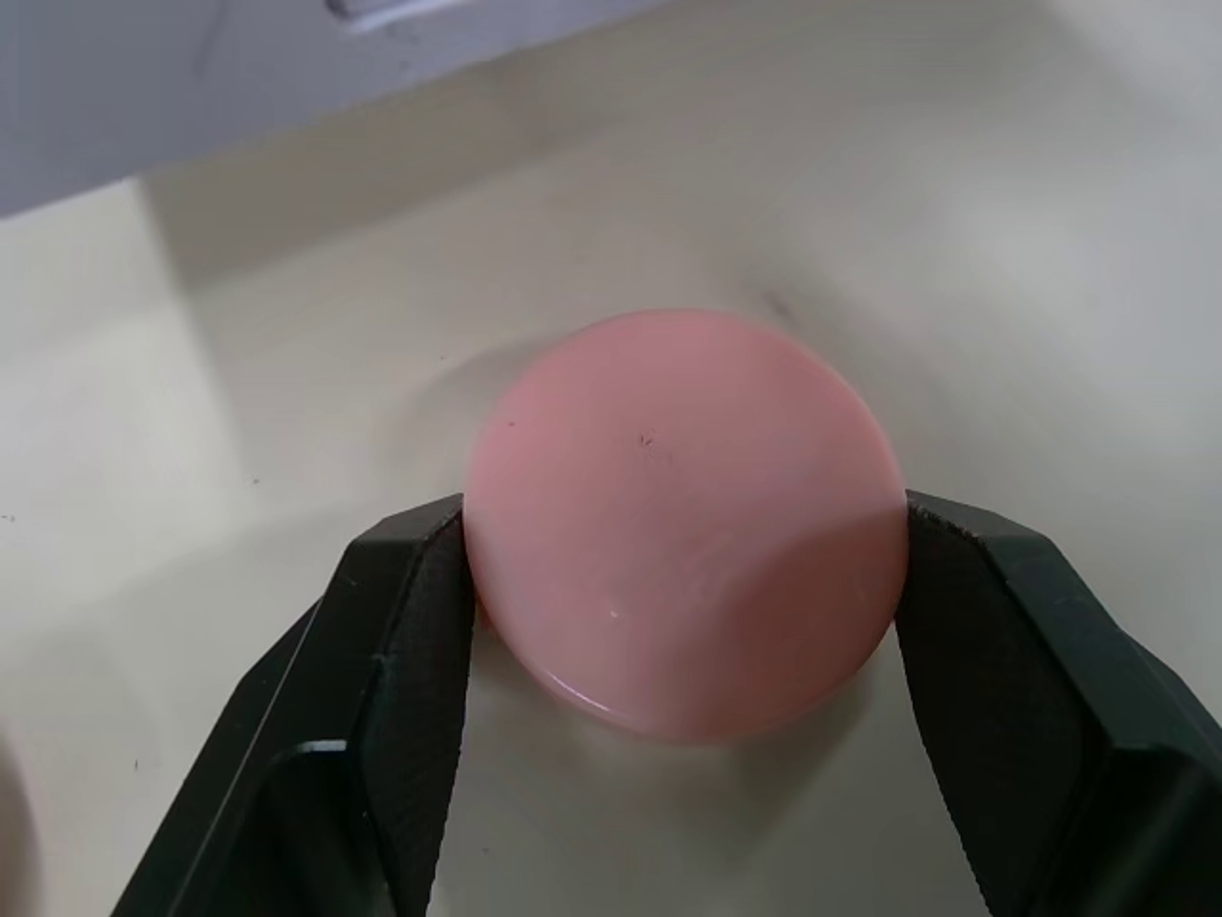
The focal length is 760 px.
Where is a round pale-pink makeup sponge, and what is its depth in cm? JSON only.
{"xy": [684, 514], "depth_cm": 8.8}
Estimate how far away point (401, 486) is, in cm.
10.8
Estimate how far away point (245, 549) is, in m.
0.106
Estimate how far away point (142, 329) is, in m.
0.121
